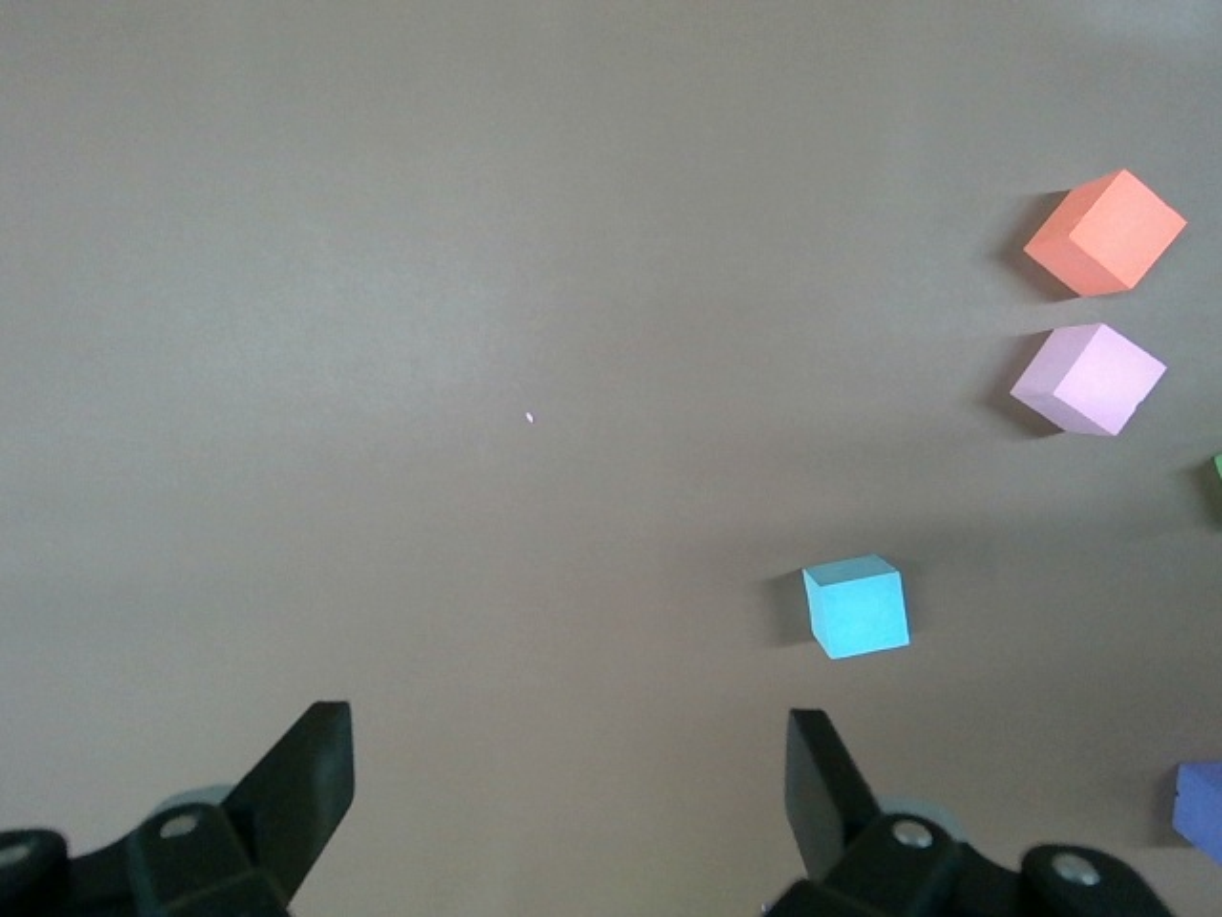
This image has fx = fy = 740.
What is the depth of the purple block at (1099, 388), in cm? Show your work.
Actual span: about 7.9 cm
Endpoints: (1043, 348), (1133, 412)
Span in the image = sqrt((1133 - 1043)^2 + (412 - 348)^2) = 110 px
Depth = focal length * actual span / span in the image = 740 * 7.9 / 110 = 53.1 cm
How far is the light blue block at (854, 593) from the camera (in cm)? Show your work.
Actual span: about 7.3 cm
Endpoints: (848, 561), (865, 653)
Span in the image = sqrt((865 - 848)^2 + (653 - 561)^2) = 94 px
Depth = focal length * actual span / span in the image = 740 * 7.3 / 94 = 57.5 cm
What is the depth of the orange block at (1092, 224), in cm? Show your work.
Actual span: about 8.0 cm
Endpoints: (1063, 199), (1146, 270)
Span in the image = sqrt((1146 - 1063)^2 + (270 - 199)^2) = 109 px
Depth = focal length * actual span / span in the image = 740 * 8.0 / 109 = 54.3 cm
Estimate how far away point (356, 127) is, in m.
0.577
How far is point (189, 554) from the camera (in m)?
0.616
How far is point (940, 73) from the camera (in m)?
0.572
